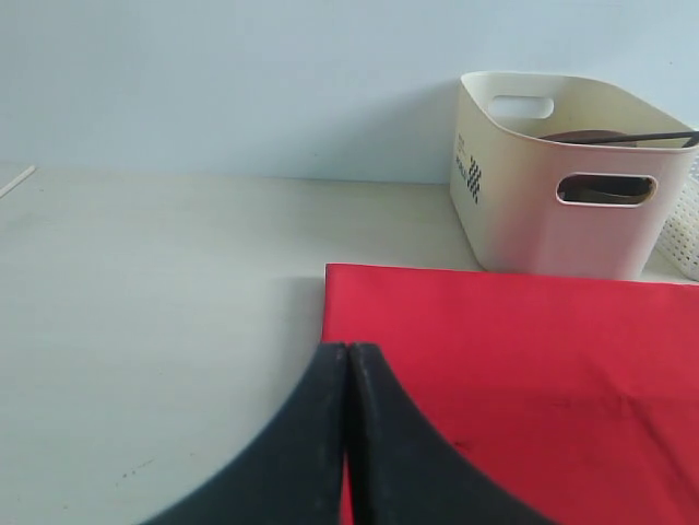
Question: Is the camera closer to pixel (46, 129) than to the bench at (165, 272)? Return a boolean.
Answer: False

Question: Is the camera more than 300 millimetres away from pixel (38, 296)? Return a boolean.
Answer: True

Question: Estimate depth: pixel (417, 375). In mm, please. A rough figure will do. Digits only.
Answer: 392

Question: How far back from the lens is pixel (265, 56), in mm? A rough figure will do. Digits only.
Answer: 612

